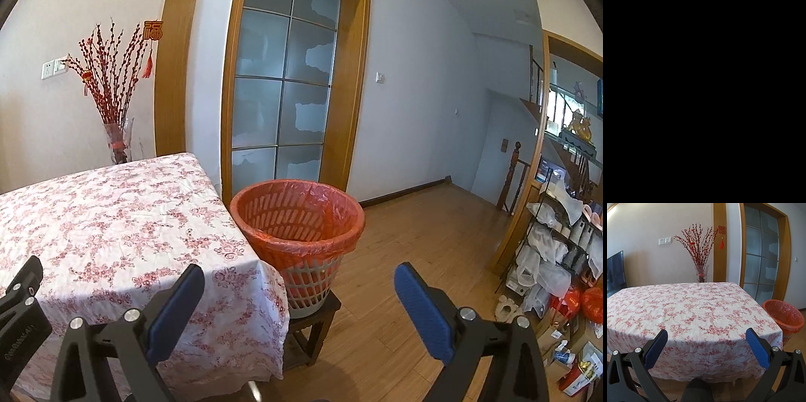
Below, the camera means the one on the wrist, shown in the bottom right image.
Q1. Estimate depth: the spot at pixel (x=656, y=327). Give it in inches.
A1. 11.0 inches

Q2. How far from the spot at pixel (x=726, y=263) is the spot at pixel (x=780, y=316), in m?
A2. 0.863 metres

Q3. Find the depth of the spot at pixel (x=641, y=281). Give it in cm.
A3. 112.5 centimetres

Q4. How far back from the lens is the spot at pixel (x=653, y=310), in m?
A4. 0.373 metres

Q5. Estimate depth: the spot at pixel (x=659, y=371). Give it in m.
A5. 0.353 metres

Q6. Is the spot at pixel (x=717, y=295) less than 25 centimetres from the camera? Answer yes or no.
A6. no

